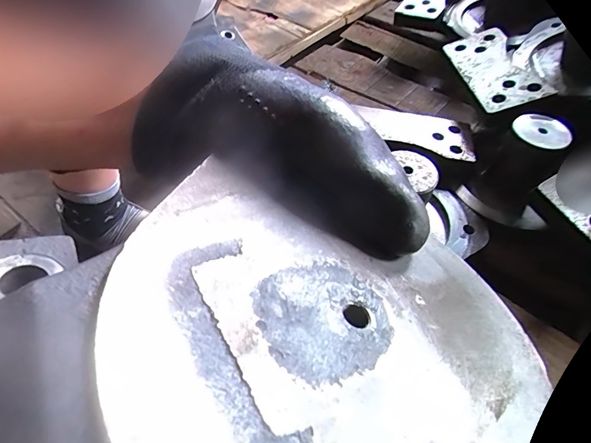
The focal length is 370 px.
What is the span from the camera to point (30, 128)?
17.9cm

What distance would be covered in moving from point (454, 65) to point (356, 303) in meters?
0.39

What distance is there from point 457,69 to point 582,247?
0.738ft

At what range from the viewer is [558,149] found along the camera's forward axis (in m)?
0.30

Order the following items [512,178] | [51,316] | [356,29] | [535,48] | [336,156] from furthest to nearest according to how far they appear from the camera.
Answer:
1. [356,29]
2. [535,48]
3. [512,178]
4. [336,156]
5. [51,316]

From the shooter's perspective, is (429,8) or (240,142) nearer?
(240,142)

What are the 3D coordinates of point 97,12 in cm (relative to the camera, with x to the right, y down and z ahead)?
(-9.3, -9.8, 17.5)

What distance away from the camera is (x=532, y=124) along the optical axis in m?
0.33

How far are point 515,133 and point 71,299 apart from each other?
0.36 meters

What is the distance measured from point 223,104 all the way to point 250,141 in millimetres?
18

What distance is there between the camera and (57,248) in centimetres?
12.5

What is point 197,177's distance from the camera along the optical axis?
13.3 centimetres

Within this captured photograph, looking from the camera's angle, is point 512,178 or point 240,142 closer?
point 240,142

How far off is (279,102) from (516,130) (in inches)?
10.91

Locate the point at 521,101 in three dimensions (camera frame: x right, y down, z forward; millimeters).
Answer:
(207, -110, 339)

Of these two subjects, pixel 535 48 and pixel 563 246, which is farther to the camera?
pixel 535 48

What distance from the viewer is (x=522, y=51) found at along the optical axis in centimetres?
40.7

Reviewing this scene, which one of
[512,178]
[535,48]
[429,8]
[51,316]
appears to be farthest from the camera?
[429,8]

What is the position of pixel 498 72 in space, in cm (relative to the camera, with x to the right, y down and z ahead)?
(20.2, -14.8, 36.9)

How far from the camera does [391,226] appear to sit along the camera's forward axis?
0.13 m

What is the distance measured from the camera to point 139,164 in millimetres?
178

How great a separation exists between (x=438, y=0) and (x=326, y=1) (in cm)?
27.4

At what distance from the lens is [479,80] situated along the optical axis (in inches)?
14.85
